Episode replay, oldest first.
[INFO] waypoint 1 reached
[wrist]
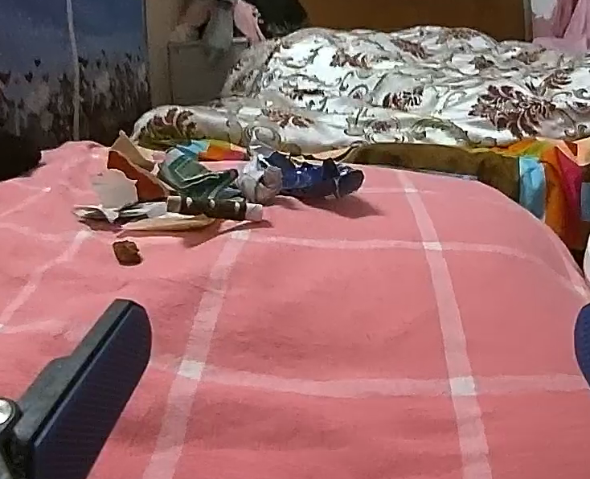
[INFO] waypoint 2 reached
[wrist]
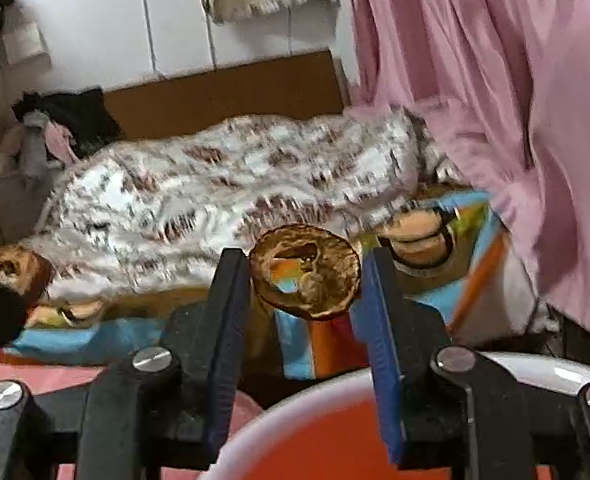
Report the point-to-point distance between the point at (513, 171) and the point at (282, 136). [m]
0.966 m
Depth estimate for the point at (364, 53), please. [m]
1.933 m
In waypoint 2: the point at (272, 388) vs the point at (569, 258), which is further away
the point at (272, 388)
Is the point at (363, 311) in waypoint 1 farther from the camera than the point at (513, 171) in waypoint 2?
no
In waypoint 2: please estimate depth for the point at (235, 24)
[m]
2.588 m
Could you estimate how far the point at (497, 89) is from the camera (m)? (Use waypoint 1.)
0.935 m
